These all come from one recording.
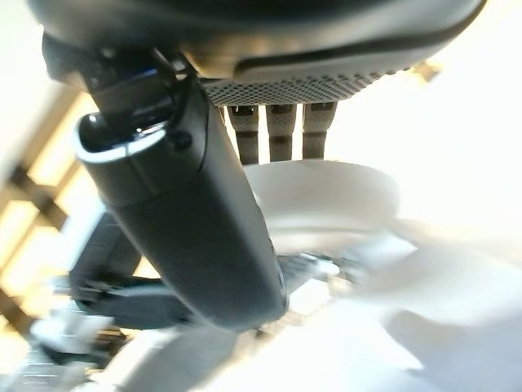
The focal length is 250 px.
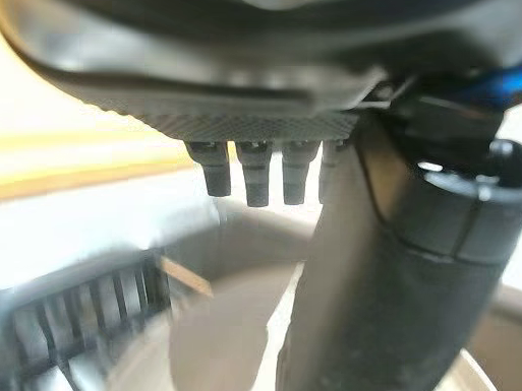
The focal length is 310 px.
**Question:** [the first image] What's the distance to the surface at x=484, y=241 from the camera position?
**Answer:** The surface at x=484, y=241 sits about 18.7cm away.

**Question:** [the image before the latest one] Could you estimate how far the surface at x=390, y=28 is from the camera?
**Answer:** The camera is 4.4cm from the surface at x=390, y=28.

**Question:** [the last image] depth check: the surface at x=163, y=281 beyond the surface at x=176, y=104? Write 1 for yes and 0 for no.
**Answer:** 1

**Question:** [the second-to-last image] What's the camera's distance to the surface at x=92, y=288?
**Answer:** Approximately 18.7cm.

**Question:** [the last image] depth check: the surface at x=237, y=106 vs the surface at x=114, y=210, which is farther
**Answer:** The farther one is the surface at x=114, y=210.

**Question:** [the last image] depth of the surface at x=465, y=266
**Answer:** It's about 4.2cm away.

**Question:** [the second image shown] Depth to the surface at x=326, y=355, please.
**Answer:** Roughly 5.8cm from the viewpoint.

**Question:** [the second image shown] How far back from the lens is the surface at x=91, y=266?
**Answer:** Its depth is about 30.4cm.

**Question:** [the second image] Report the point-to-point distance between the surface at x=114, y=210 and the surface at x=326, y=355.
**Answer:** Straight line: 31.2cm.

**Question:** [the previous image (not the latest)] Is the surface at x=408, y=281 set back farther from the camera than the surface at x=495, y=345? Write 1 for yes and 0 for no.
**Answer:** 1

